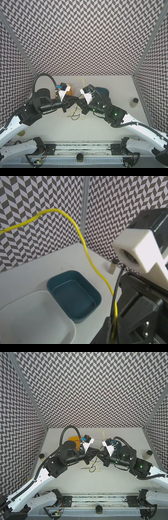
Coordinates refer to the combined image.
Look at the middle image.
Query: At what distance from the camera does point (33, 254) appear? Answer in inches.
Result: Its depth is about 28.2 inches.
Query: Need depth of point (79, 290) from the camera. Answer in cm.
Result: It's 55.8 centimetres away.
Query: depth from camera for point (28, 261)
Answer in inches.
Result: 28.1 inches, roughly.
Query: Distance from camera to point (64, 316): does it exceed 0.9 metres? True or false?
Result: False
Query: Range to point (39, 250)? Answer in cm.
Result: Approximately 72.5 centimetres.
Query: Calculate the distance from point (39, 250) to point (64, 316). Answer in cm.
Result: ~45.0 centimetres
